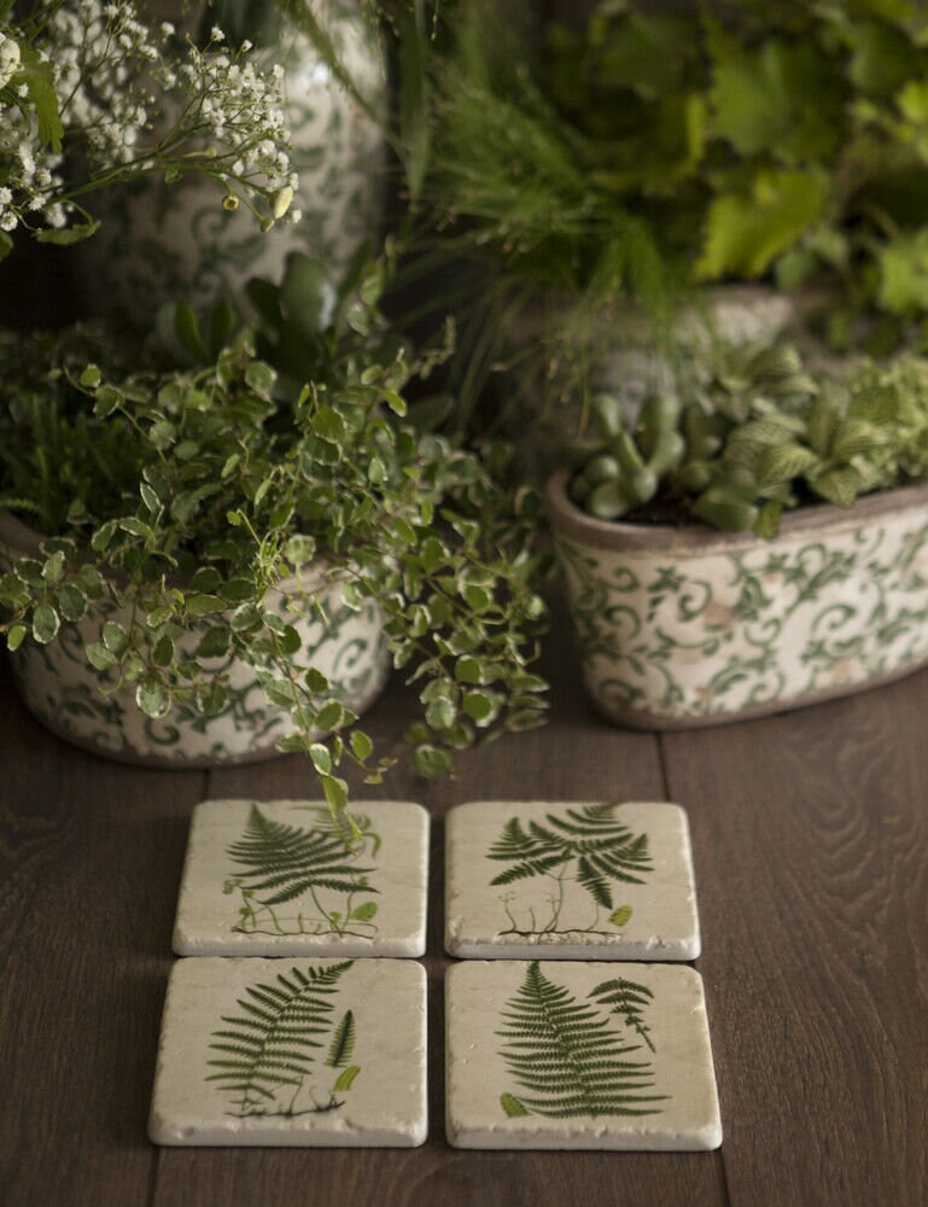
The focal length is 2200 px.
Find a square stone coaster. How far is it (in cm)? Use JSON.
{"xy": [293, 1053], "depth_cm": 88.3}
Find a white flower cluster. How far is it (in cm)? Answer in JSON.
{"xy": [241, 123], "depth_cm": 88.8}
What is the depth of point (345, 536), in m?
0.984
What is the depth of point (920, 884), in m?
0.990
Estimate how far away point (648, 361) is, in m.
1.218
